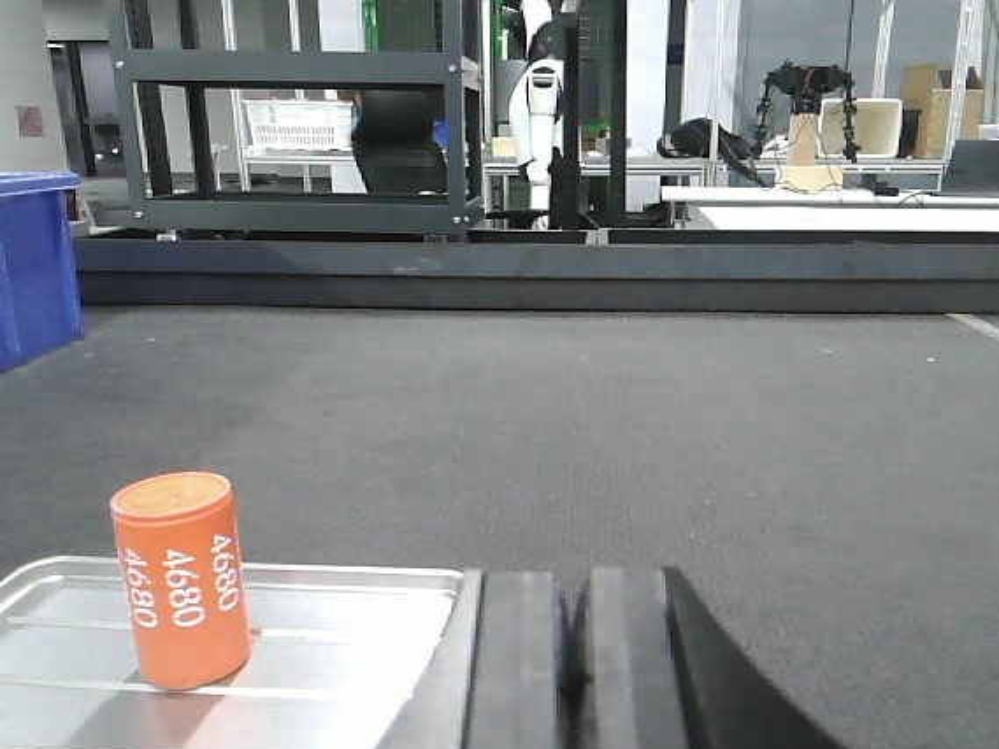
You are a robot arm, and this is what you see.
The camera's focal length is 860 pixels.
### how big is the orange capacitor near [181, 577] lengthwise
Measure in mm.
The real-world length of the orange capacitor near [181, 577] comes to approximately 92mm.

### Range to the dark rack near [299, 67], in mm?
The dark rack near [299, 67] sits 1612mm from the camera.

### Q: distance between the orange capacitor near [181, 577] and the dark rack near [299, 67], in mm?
The orange capacitor near [181, 577] and the dark rack near [299, 67] are 1459mm apart.

